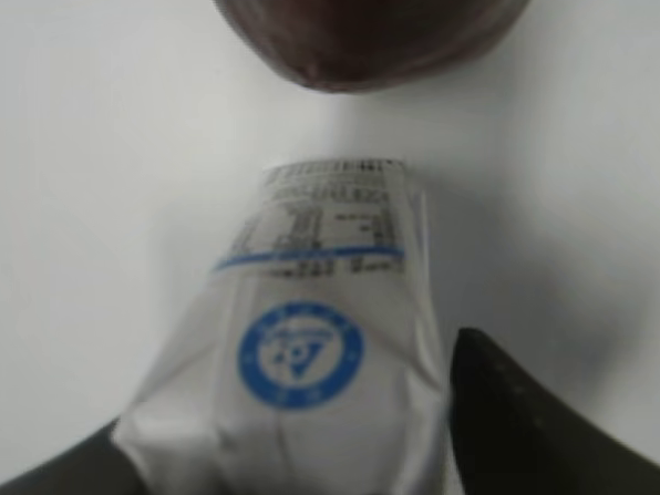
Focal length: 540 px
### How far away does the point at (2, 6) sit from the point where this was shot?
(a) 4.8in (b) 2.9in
a

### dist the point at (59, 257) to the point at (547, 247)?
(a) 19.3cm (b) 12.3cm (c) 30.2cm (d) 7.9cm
b

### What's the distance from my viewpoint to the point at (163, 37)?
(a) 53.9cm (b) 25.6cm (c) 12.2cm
c

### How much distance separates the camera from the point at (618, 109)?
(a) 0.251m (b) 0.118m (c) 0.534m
b

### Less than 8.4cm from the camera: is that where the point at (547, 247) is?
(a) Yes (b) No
b

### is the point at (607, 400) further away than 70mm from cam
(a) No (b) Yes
b

